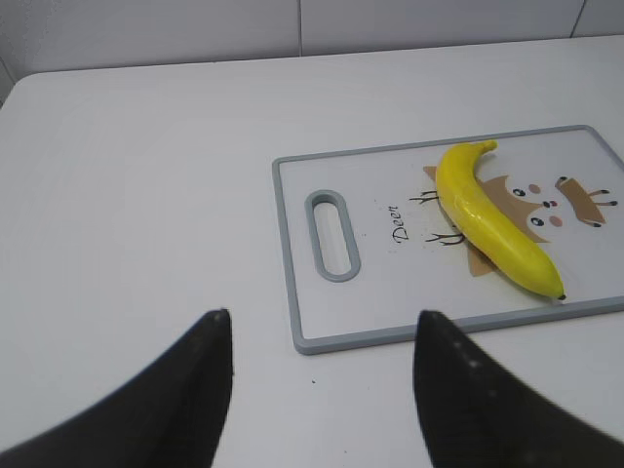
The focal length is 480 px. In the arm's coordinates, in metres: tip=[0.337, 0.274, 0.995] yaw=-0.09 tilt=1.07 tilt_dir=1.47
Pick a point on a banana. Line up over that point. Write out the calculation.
Banana: pixel (491, 220)
Going straight down, the gripper lands: below the image
Error right in the image ≈ 0.155 m
Error up in the image ≈ 0.219 m
Image right, in the arm's axes = (cos(yaw), sin(yaw)) = (cos(-0.09), sin(-0.09)) = (0.996, -0.090)
Image up, in the arm's axes = (-sin(yaw), cos(yaw)) = (0.090, 0.996)
Move = error right × image right + error up × image up = 0.155 × (0.996, -0.090) + 0.219 × (0.090, 0.996) = (0.174, 0.204) m
New position = tip + move = (0.337, 0.274) + (0.174, 0.204) = (0.511, 0.478) m
Length of the move = √(0.174² + 0.204²) = 0.268 m
Already lined up (within 0.02 m)? 0.268 ≥ 0.02, so no
